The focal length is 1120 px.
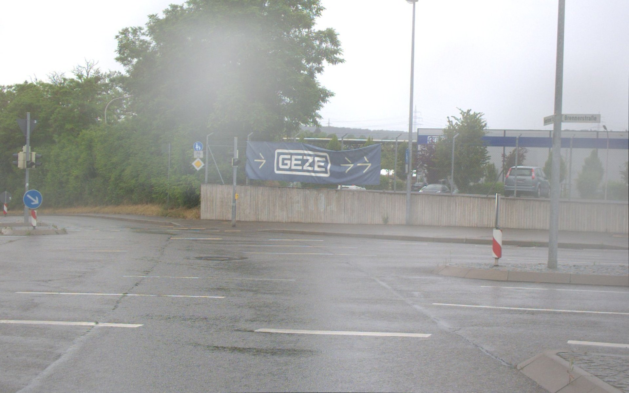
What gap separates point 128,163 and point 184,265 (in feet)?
169

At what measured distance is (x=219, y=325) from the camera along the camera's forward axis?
39.5ft

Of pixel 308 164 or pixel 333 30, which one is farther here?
pixel 333 30

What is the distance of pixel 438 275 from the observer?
1930 centimetres

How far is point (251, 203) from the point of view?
149 feet

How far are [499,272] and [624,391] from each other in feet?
36.5

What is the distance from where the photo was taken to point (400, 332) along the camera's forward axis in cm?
1175

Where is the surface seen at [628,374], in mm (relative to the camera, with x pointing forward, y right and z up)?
(8227, 2313, -1327)

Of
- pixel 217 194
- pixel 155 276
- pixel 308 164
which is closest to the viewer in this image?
pixel 155 276

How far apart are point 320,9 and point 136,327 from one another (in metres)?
39.9

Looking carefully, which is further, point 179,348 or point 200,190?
point 200,190

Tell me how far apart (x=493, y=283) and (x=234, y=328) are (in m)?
7.21

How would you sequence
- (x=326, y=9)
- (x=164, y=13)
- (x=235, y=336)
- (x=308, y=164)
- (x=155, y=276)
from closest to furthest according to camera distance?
(x=235, y=336), (x=155, y=276), (x=308, y=164), (x=326, y=9), (x=164, y=13)

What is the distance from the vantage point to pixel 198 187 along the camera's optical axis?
5196 centimetres

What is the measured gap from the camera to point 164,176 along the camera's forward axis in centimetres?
6062

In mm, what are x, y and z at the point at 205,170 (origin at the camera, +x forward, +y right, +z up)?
(52495, -4983, 1043)

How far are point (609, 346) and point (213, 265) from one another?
11.6m

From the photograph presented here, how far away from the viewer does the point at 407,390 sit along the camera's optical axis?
8.32m

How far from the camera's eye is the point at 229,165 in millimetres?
48871

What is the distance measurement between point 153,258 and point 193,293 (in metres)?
7.30

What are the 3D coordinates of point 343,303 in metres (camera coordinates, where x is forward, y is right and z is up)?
(14.54, 0.40, -1.42)

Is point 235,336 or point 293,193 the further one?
point 293,193

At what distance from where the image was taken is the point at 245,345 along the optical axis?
35.9 feet
